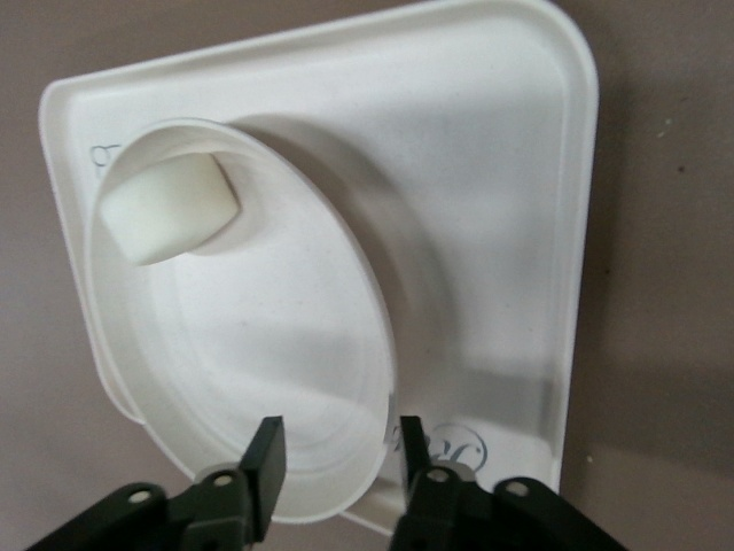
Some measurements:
### How big is the sideways gap from the hand to the plate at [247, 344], and which way, in cm? A rough figure will do. Write numbers in words.
left six centimetres

### How big is the sideways gap from the hand to the tray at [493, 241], and which way, in cm? A rough figure will do. Write numbers in words.
right six centimetres

### How big is the sideways gap from the hand to the bun, and which way, in cm? A rough figure will do. Write numbers in words.
left eight centimetres

